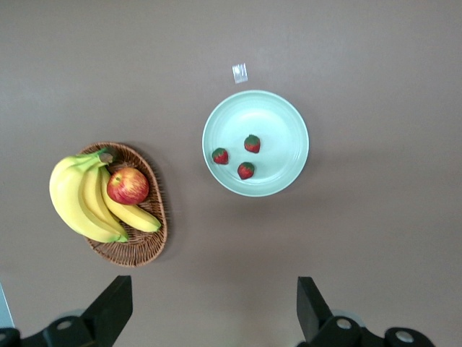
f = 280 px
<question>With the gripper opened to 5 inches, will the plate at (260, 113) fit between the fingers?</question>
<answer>no</answer>
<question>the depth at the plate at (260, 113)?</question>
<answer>about 20.7 inches</answer>
